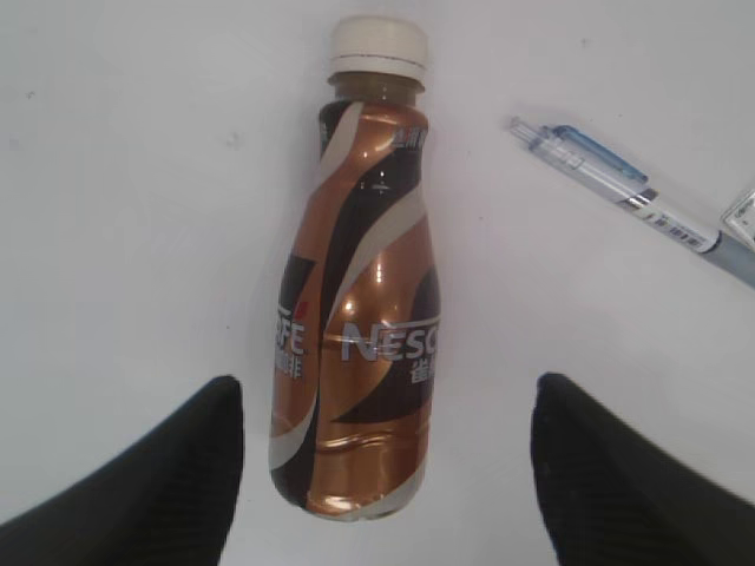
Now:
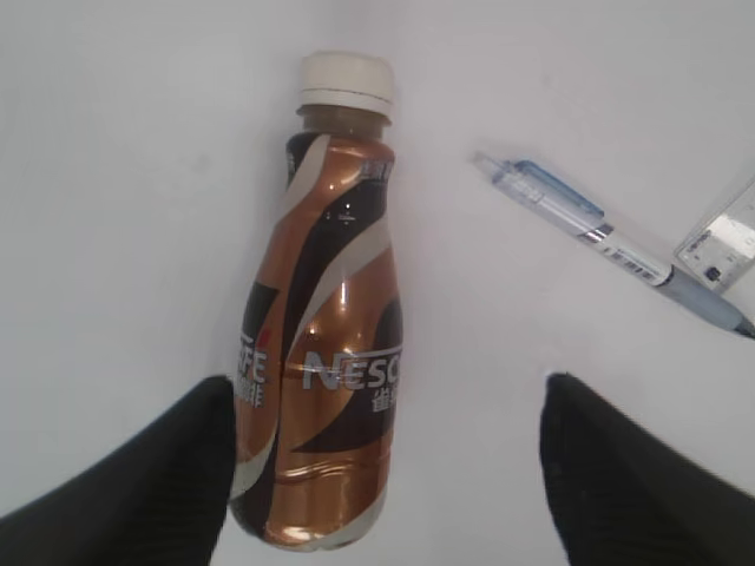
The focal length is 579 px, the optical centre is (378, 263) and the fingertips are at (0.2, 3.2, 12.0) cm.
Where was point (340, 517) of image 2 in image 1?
[380, 487]
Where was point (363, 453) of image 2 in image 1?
[402, 424]
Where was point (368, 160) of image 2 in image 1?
[402, 128]
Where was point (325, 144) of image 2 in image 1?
[358, 112]
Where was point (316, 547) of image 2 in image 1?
[357, 517]
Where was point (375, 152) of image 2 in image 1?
[409, 119]
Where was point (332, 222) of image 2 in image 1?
[366, 192]
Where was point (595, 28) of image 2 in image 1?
out of view
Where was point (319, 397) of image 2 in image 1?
[357, 368]
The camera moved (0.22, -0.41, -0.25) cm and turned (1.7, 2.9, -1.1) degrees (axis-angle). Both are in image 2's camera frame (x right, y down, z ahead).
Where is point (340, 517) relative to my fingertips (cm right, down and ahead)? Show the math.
Same point in image 1: (380, 487)
Lens distortion: small, but the parallax is too slight for a reliable depth
Estimated depth ~ 19.2 cm
Right of the camera = (x - centre x) * depth / focal length = (340 - 378) * 19.2 / 579 = -1.3 cm
Down from the camera = (y - centre y) * depth / focal length = (517 - 263) * 19.2 / 579 = 8.4 cm
From the fingertips = (right, down, depth) - fingertips = (-1.3, 8.4, 19.2) - (0.2, 3.2, 12.0) = (-1.5, 5.2, 7.2) cm
Would closing now pinch that exact spot? no
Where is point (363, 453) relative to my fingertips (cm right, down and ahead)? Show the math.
Same point in image 1: (402, 424)
Lens distortion: small
Corrected for the turn = (402, 424) rotated by (-1.7, -2.9, 1.1) degrees = (369, 443)
Shift in y = 443 - 453 = -10 px
Pixels from centre = 443 - 263 = 180 px
Depth = (focal length * move down - pixels from centre * move ahead) / shift = (579 * (-0.41) - 180 * (-0.25)) / (-10) = (-237.39 - (-45)) / (-10) = -192.39 / (-10) = 19.2 cm
Right of the camera = (x - centre x) * depth / focal length = (363 - 378) * 19.2 / 579 = -0.5 cm
Down from the camera = (y - centre y) * depth / focal length = (453 - 263) * 19.2 / 579 = 6.3 cm
From the fingertips = (right, down, depth) - fingertips = (-0.5, 6.3, 19.2) - (0.2, 3.2, 12.0) = (-0.7, 3.1, 7.2) cm
Would closing now pinch that exact spot? no
